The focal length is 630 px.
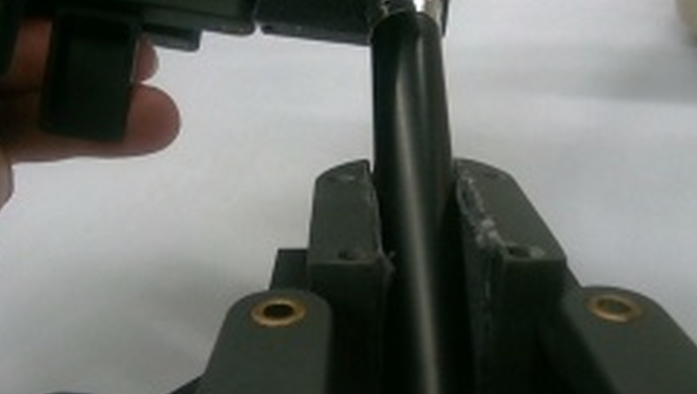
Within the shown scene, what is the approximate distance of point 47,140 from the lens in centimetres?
16.2

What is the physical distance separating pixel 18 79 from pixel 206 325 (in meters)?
0.10

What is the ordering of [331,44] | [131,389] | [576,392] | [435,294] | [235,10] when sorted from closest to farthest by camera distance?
1. [576,392]
2. [435,294]
3. [235,10]
4. [131,389]
5. [331,44]

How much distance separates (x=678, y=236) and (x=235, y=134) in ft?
0.67

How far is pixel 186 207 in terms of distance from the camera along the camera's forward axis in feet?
0.90

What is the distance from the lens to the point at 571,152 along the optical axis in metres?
0.21

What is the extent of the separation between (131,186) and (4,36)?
19.6cm

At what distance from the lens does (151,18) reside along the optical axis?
0.486 ft

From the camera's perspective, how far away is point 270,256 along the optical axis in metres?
0.23

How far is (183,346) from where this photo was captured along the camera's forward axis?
0.21m

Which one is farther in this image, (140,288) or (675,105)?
(140,288)

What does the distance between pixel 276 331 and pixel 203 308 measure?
0.523 feet

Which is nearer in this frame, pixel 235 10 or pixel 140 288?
pixel 235 10

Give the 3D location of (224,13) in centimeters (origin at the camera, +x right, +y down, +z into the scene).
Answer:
(-2.8, -4.1, 14.3)

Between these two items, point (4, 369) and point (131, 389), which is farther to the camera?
point (4, 369)

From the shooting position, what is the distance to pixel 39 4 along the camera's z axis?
0.15 metres

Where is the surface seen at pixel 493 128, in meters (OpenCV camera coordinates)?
(0.054, -0.025, 0.237)

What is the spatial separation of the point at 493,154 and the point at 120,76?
12.9 cm

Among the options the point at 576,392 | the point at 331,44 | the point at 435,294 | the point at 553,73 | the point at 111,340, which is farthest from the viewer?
the point at 331,44

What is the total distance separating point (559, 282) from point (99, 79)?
12.0 cm

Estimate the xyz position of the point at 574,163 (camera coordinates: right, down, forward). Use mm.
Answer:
(74, -11, 206)

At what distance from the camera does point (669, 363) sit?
0.06 m

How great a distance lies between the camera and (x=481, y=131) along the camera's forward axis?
238mm
